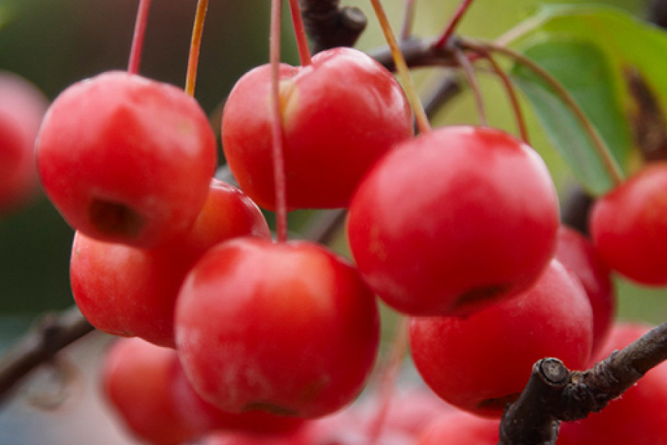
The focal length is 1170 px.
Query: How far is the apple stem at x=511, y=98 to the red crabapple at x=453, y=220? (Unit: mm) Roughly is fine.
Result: 49 mm
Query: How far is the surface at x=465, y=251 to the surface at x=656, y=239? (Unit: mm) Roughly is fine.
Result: 56 mm
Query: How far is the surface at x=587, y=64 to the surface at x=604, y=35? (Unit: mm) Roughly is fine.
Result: 5 mm
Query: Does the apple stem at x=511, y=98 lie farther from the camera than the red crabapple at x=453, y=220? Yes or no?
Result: Yes
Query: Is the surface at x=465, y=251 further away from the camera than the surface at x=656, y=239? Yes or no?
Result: No
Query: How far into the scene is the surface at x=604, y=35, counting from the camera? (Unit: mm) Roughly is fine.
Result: 187 mm
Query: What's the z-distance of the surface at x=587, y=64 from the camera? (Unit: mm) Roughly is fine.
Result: 187 mm
